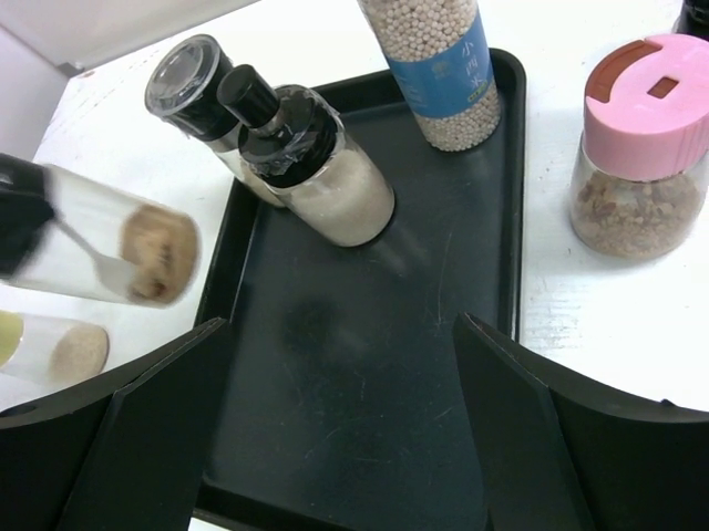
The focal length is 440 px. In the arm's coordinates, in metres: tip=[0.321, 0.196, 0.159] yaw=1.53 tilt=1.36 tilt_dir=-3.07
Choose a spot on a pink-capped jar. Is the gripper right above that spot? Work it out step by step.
Pink-capped jar: at (638, 181)
Going straight down, the gripper lands at: (453, 392)
Error right in the image ≈ 0.109 m
Error up in the image ≈ 0.065 m
Image right, in the arm's axes = (cos(yaw), sin(yaw)) = (cos(1.53), sin(1.53)) = (0.041, 0.999)
Image up, in the arm's axes = (-sin(yaw), cos(yaw)) = (-0.999, 0.041)
Move = error right · image right + error up · image up = 0.109 · (0.041, 0.999) + 0.065 · (-0.999, 0.041) = (-0.060, 0.112) m
Target = tip + move = (0.321, 0.196) + (-0.060, 0.112) = (0.261, 0.308) m
Length of the move = √((-0.060)² + 0.112²) = 0.127 m
Lined up (within 0.02 m)? 0.127 ≥ 0.02, so no
